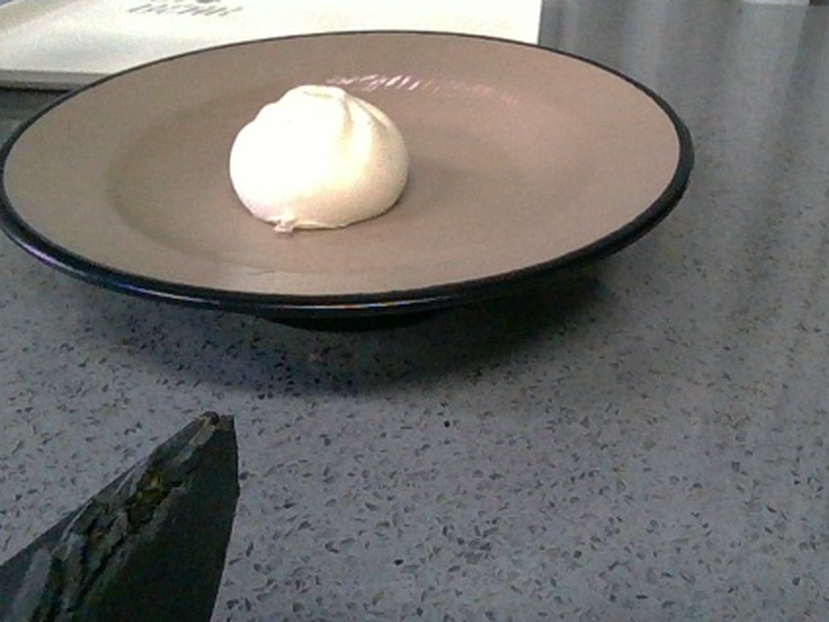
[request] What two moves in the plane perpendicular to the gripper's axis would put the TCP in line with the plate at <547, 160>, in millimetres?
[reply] Shift 18 mm right and 41 mm down.
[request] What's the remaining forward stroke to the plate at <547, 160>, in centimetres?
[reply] 19.0 cm forward.
